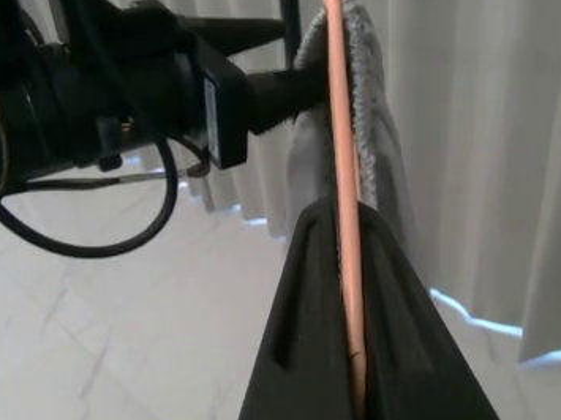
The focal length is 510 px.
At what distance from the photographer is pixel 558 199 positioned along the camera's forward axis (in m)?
1.13

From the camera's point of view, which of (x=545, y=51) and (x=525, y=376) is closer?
(x=545, y=51)

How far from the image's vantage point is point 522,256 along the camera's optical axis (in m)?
1.30

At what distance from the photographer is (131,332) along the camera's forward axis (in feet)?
5.33

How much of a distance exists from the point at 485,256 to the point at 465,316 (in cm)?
21.3

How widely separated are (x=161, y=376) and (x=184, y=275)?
44.1 centimetres

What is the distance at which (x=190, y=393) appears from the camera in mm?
1391

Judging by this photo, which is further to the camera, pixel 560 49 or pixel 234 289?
pixel 234 289

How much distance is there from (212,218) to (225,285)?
43.0 cm

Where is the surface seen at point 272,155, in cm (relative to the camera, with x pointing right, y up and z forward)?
(-2.5, 18.5, 175.1)

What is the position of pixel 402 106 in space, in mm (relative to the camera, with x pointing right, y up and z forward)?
(311, 263, 1300)

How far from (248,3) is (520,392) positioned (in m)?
1.31

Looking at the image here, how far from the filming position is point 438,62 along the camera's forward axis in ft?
3.99

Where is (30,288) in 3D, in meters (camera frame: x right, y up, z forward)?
(-0.896, -0.282, 1.843)

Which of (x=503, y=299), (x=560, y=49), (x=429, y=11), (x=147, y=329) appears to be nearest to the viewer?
(x=560, y=49)

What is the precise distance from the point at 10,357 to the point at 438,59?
1485 millimetres

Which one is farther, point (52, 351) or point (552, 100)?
point (52, 351)

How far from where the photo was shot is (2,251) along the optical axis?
2.04 metres

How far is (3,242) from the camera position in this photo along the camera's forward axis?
2104 millimetres

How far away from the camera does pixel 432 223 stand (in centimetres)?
146.3

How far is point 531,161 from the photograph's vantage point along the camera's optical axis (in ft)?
3.82

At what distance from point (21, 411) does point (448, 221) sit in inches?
50.79

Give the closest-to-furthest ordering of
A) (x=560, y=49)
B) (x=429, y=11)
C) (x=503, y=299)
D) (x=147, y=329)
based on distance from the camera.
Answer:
(x=560, y=49) → (x=429, y=11) → (x=503, y=299) → (x=147, y=329)
